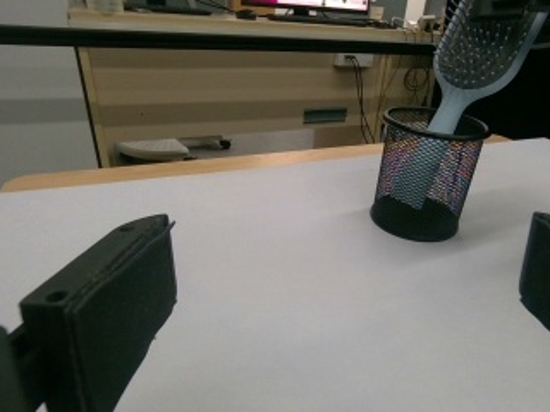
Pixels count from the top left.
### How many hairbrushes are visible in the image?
One hairbrush.

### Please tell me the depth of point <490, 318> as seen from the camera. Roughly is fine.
24 centimetres.

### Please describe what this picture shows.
A hairbrush stands in a black mesh holder on a white tabletop, with dark gripper fingers at the edges of the view and a desk in the background.

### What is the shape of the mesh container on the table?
Roughly cylindrical.

